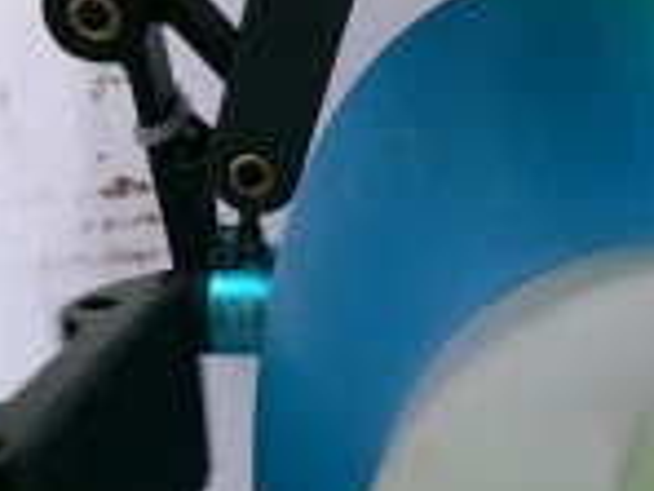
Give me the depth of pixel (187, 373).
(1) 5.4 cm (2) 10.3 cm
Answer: 2
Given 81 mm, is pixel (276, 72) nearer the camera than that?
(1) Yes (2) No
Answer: 2
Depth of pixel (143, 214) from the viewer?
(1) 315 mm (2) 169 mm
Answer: 1
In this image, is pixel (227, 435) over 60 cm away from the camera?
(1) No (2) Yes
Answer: 1
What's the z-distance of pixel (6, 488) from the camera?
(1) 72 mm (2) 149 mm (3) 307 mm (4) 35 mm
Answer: 1
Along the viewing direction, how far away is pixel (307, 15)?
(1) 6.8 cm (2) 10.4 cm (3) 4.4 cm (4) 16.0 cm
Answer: 2
